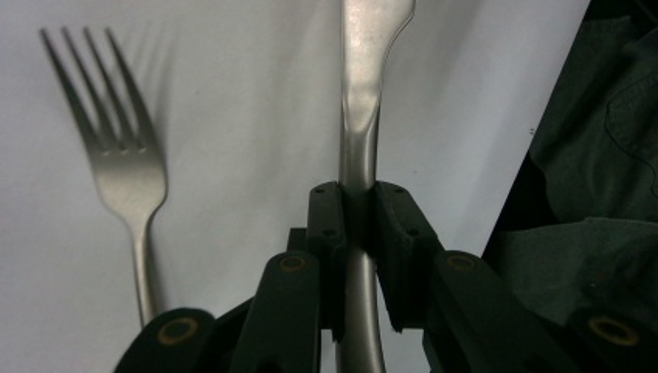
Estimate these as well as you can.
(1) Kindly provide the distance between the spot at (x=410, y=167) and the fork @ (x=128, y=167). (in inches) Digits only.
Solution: 4.4
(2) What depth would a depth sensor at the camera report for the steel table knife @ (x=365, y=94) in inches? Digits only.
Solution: 3.3
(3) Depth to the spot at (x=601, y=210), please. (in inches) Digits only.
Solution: 8.0
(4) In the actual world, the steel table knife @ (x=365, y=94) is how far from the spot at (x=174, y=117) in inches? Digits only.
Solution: 3.0
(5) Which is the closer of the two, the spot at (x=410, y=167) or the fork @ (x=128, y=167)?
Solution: fork @ (x=128, y=167)
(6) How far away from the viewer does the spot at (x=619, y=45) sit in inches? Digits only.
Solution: 8.3
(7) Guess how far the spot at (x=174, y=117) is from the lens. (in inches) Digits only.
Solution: 4.8
